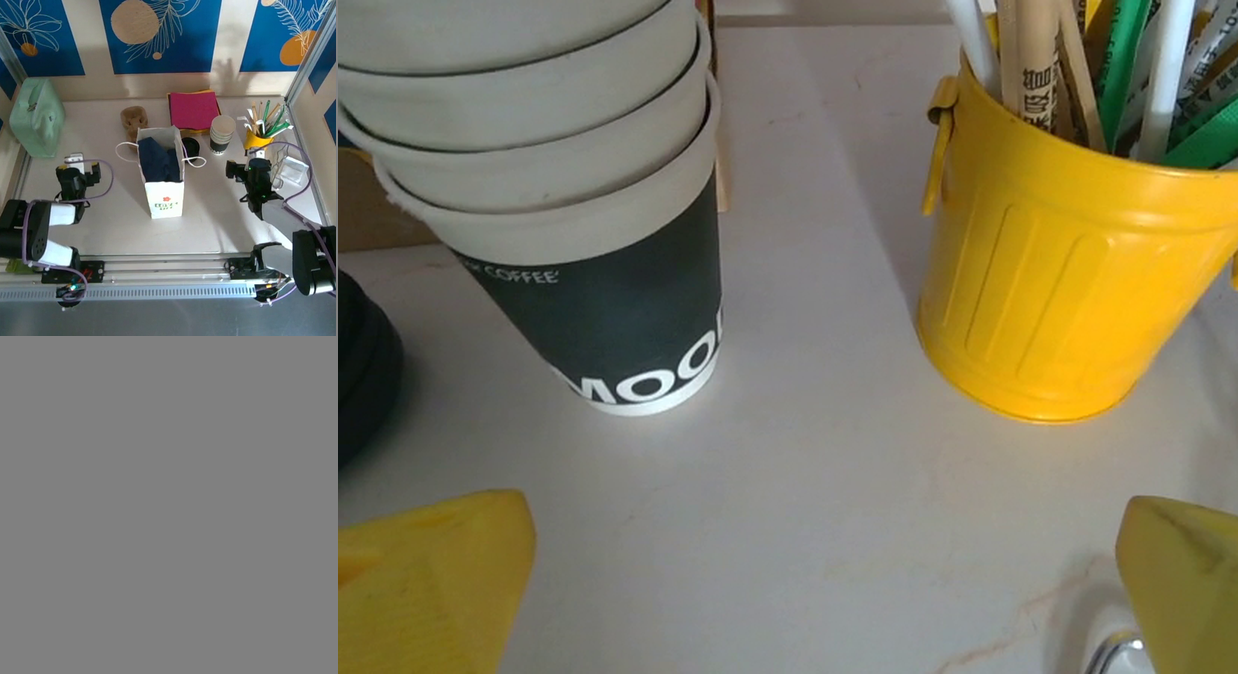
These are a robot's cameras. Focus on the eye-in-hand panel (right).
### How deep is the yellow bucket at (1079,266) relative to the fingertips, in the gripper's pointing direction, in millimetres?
The gripper's remaining advance to be level with the yellow bucket at (1079,266) is 79 mm.

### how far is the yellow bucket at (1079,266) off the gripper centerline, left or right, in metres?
With respect to the gripper tips, the lateral displacement of the yellow bucket at (1079,266) is 0.067 m to the right.

